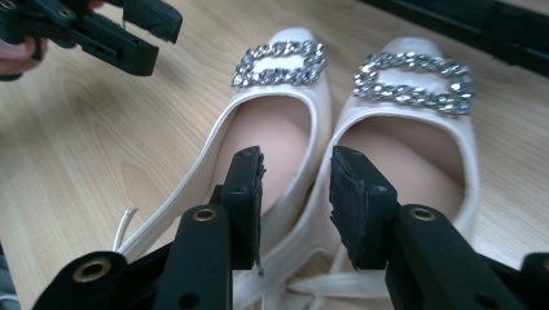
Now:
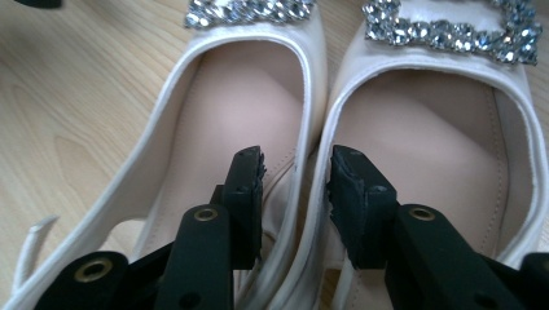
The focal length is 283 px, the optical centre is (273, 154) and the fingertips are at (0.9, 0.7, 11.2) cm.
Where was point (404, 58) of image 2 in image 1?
[380, 109]
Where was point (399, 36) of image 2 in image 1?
[375, 94]
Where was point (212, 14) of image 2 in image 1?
[251, 78]
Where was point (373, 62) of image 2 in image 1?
[360, 111]
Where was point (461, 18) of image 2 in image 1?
[420, 84]
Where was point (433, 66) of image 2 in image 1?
[399, 114]
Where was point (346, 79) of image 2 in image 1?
[345, 123]
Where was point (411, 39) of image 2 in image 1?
[383, 96]
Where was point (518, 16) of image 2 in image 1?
[459, 83]
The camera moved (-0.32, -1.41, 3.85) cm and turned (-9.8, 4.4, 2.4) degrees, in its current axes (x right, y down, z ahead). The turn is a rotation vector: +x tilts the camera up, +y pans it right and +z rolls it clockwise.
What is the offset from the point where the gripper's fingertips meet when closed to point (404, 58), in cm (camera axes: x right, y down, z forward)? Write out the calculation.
Same point in image 1: (380, 109)
Lens distortion: small
Corrected for the turn = (380, 109) rotated by (9.8, -4.4, -2.4) degrees = (357, 55)
Parallax in x = 357 - 404 = -47 px
Pixels from centre = 357 - 273 = 84 px
Depth = (focal length × move right - pixels from centre × move ahead) / parallax = (283 × (-0.32) - 84 × 3.85) / (-47) = (-90.56 - 323.4) / (-47) = -413.96 / (-47) = 8.8 cm
Right of the camera = (x - centre x) × depth / focal length = (404 - 273) × 8.8 / 283 = 4.1 cm
Down from the camera = (y - centre y) × depth / focal length = (58 - 154) × 8.8 / 283 = -3.0 cm
Offset = (right, down, depth) - fingertips = (4.1, -3.0, 8.8) - (0.9, 0.7, 11.2) = (3.2, -3.7, -2.4) cm
Between the fingers? no
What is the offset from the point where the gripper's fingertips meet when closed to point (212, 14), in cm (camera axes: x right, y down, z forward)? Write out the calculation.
Same point in image 1: (251, 78)
Lens distortion: small
Corrected for the turn = (251, 78) rotated by (9.8, -4.4, -2.4) degrees = (222, 24)
Parallax in x = 222 - 212 = 10 px
Pixels from centre = 222 - 273 = -51 px
Depth = (focal length × move right - pixels from centre × move ahead) / parallax = (283 × (-0.32) - (-51) × 3.85) / 10 = (-90.56 - (-196.35)) / 10 = 105.79 / 10 = 10.6 cm
Right of the camera = (x - centre x) × depth / focal length = (212 - 273) × 10.6 / 283 = -2.3 cm
Down from the camera = (y - centre y) × depth / focal length = (14 - 154) × 10.6 / 283 = -5.2 cm
Offset = (right, down, depth) - fingertips = (-2.3, -5.2, 10.6) - (0.9, 0.7, 11.2) = (-3.2, -5.9, -0.6) cm
Between the fingers? no
